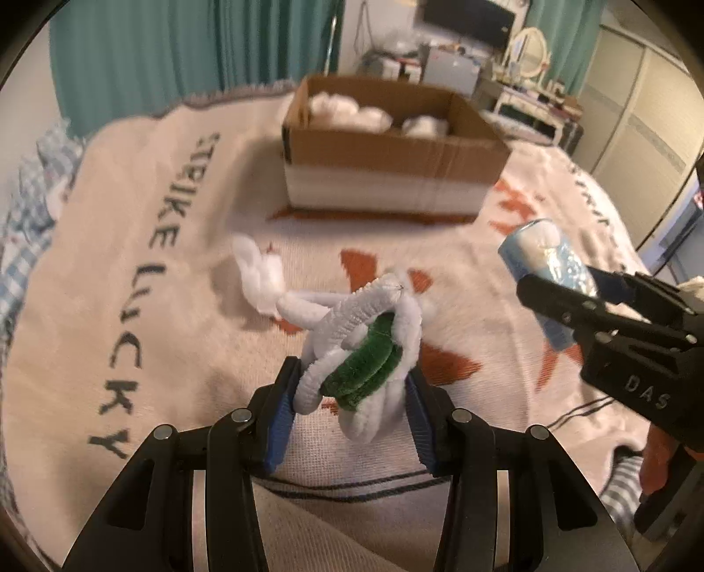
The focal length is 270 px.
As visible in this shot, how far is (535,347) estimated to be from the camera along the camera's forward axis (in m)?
0.204

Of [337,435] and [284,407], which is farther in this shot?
[337,435]

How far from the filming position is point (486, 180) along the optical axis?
229mm

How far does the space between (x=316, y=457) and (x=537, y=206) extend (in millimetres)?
452

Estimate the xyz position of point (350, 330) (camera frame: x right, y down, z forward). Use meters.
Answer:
(0.000, 0.012, 0.092)

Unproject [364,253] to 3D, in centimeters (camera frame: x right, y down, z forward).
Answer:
(1.5, -4.0, 25.4)

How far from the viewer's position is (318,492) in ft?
0.478

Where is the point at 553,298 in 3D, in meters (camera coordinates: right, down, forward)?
(0.100, 0.002, 0.105)

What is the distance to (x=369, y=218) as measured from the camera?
27.5cm

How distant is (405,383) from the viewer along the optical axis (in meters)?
0.102

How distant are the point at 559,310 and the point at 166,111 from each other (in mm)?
703

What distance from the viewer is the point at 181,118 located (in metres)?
0.364

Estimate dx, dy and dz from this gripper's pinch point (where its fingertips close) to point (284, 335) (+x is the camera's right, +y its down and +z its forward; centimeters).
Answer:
(-5.2, -0.3, 8.2)

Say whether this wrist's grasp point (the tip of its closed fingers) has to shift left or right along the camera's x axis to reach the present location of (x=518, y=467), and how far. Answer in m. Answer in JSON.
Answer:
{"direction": "right", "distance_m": 0.050}

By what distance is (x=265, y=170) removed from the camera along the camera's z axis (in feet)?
1.004

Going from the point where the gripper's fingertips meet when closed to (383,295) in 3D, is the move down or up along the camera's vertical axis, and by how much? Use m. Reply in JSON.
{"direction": "up", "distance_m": 0.035}

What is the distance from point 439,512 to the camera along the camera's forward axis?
0.143 meters

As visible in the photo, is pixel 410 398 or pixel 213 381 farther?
pixel 213 381

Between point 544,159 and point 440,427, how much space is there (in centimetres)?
60.8

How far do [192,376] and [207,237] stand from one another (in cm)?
15.4

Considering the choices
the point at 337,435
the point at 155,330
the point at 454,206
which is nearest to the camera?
the point at 337,435

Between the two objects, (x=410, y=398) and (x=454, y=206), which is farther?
(x=454, y=206)

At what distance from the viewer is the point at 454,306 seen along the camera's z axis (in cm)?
22.5

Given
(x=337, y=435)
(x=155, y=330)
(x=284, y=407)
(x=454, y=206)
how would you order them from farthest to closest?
(x=454, y=206)
(x=155, y=330)
(x=337, y=435)
(x=284, y=407)

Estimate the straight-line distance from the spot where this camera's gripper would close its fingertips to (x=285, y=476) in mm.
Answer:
97

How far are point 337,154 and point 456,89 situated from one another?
1853mm

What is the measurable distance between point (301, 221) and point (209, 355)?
0.524 ft
